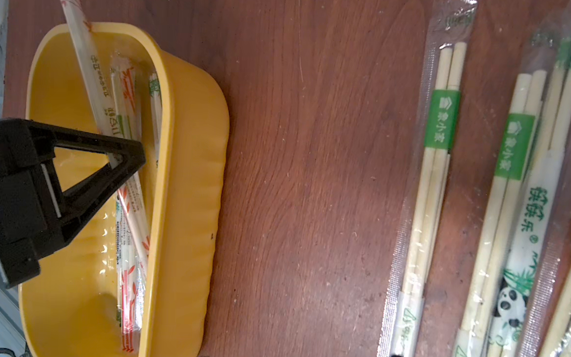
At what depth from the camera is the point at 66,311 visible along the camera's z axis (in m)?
0.298

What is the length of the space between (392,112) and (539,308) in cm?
10.9

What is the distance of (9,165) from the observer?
0.168 metres

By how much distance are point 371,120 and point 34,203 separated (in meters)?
0.178

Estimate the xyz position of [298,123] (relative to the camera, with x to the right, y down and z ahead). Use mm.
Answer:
(8, -31, 205)

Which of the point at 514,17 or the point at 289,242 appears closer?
the point at 514,17

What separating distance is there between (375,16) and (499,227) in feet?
0.386

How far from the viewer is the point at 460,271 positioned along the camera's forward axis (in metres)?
0.158

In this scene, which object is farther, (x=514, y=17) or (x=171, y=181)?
(x=171, y=181)

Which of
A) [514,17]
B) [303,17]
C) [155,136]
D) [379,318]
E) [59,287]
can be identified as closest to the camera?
[514,17]

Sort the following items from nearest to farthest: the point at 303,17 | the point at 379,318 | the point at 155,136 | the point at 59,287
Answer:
the point at 379,318, the point at 303,17, the point at 155,136, the point at 59,287

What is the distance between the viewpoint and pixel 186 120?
0.196 metres

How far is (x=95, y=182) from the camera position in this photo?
224 millimetres

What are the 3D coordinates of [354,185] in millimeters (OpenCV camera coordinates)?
(39, 4, 186)

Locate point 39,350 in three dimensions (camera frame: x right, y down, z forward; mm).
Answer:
(-195, 128, 271)

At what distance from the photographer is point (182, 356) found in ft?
0.754

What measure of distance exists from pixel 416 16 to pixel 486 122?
61mm

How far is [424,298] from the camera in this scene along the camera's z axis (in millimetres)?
165

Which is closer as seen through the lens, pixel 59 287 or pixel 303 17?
pixel 303 17

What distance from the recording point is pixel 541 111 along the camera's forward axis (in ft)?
0.454

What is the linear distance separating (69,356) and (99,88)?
0.661 feet

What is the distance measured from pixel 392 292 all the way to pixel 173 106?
152mm

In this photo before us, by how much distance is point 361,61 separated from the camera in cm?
18.2
